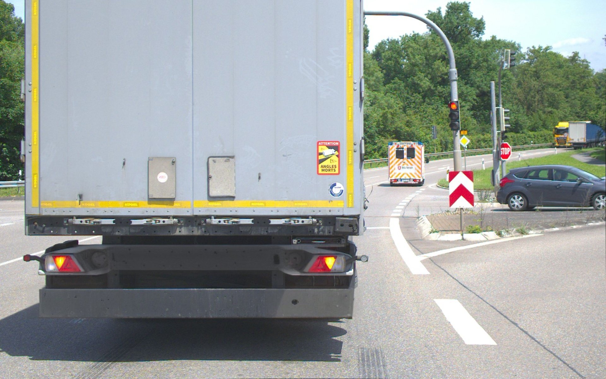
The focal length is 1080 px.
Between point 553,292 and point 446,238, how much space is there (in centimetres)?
875

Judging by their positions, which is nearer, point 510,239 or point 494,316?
point 494,316

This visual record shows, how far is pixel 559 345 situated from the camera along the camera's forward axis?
926 cm

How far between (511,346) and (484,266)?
7.61 meters

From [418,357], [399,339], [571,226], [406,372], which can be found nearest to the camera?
[406,372]

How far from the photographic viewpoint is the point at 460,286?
13801mm

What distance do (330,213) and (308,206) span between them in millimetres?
183

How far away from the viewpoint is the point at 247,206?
7977 mm

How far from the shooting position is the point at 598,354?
876 centimetres

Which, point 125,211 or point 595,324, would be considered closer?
point 125,211

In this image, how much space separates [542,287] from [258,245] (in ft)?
11.8

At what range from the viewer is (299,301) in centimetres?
811

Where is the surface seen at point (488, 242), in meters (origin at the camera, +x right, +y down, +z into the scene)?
(3.70, 1.12, 21.43)

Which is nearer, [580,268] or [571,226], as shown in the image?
[580,268]

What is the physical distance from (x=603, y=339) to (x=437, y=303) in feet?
8.73

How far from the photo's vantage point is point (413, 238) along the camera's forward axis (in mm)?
22538

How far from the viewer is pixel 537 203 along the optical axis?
34469mm

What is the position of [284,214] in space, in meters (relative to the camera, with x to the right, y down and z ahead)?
(-0.12, 0.21, 8.10)

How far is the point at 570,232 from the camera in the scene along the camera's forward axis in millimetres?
23311

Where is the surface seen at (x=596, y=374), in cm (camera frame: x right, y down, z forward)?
(216, 137, 790)

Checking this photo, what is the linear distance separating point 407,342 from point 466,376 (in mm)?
1546

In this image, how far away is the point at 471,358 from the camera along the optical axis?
28.1 feet

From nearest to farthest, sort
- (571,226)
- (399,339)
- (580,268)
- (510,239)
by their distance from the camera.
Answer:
(399,339) < (580,268) < (510,239) < (571,226)
